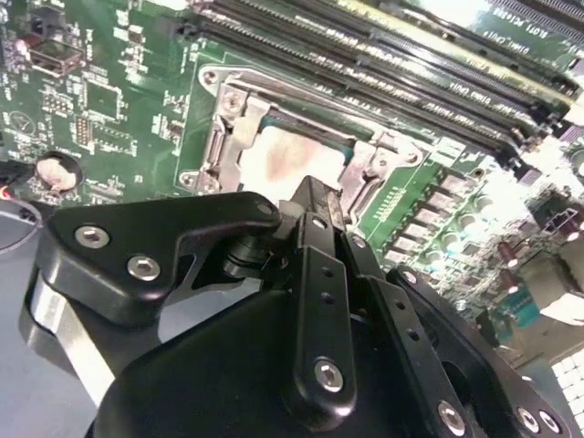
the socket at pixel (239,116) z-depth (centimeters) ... 16
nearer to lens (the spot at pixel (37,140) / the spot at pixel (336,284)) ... spot at pixel (336,284)
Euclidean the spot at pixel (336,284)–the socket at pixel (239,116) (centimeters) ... 9
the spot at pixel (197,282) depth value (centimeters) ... 10
